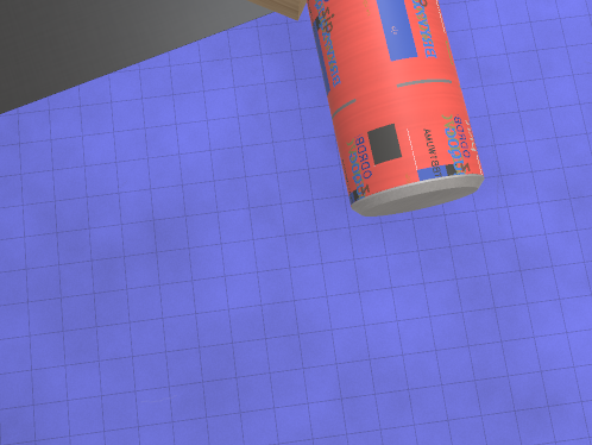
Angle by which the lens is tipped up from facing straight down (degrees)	9
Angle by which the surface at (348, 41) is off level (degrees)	40
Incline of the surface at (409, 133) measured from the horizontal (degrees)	8
